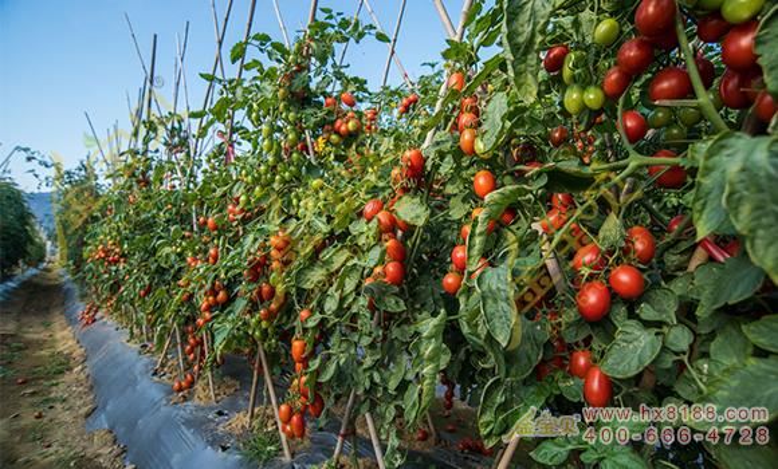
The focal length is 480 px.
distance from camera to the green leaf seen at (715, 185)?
Approx. 373 mm.

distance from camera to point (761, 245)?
Approx. 344 mm.

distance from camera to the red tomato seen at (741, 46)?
Approx. 402 mm.

